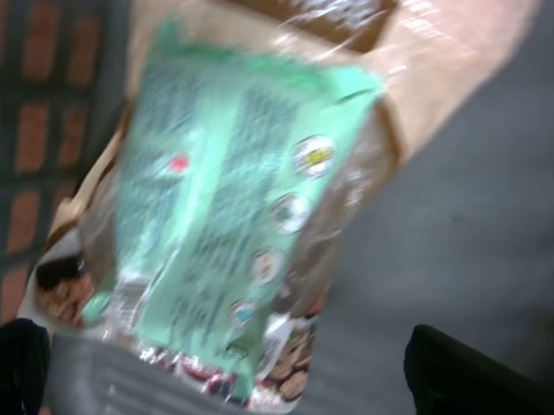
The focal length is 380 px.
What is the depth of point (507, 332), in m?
0.17
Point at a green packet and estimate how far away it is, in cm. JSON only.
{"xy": [248, 121], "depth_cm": 11.9}
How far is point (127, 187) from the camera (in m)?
0.14
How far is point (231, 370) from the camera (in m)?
0.14
